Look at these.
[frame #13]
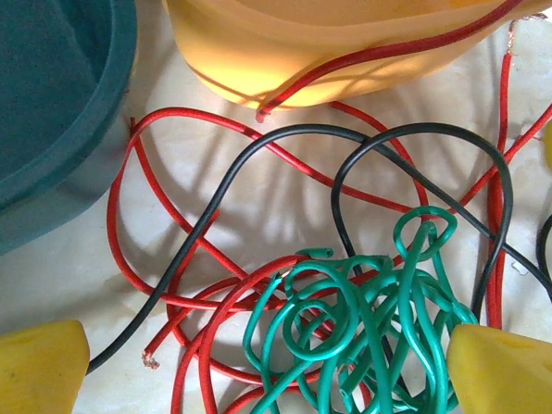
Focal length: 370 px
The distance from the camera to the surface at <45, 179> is 2.9 in.
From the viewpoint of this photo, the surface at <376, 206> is 6.4 in away.
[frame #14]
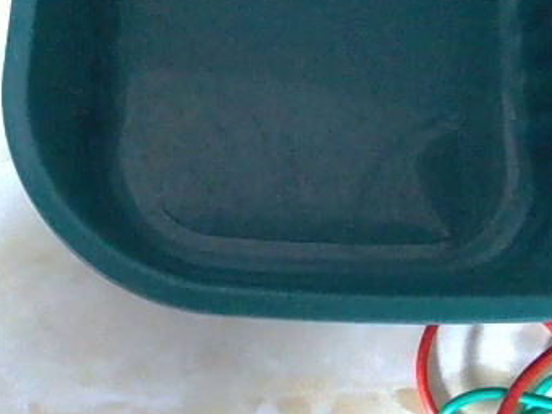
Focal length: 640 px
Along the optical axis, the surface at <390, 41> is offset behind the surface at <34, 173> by 3.4 in.
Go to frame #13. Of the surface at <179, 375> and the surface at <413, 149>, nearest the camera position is the surface at <179, 375>.
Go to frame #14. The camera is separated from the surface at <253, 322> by 7.6 in.
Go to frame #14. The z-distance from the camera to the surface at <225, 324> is 7.6 in.
